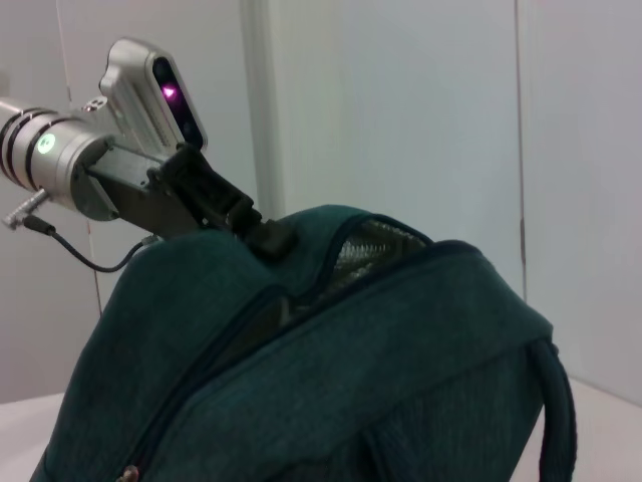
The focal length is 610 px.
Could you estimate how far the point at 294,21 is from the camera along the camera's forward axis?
955mm

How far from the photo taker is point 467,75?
2.001 ft

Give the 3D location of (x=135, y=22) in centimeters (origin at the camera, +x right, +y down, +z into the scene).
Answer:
(-38.0, -43.7, 121.5)

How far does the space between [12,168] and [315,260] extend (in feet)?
0.67

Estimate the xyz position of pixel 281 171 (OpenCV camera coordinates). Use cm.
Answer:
(-8.5, -13.2, 111.5)

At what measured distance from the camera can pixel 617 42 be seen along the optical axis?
458 millimetres

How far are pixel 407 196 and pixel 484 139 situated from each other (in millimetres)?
154

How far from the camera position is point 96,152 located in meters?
0.31

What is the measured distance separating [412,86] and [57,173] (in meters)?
0.47

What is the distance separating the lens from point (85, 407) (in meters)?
0.20

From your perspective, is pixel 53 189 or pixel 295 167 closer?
pixel 53 189

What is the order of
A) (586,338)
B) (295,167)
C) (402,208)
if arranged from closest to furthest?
(586,338) → (402,208) → (295,167)

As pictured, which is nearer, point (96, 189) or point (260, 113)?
point (96, 189)

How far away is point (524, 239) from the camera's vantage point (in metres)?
0.58

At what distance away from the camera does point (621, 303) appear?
49.9 cm

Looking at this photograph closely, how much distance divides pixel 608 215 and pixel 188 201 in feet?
1.20

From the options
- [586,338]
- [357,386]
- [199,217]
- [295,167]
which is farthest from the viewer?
[295,167]

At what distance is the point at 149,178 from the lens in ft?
0.89

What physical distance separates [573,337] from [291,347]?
0.43 meters

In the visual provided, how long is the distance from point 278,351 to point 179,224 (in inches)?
4.06

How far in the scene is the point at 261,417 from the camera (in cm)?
18.9

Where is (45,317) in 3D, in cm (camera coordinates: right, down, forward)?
(-64.1, 17.0, 139.4)
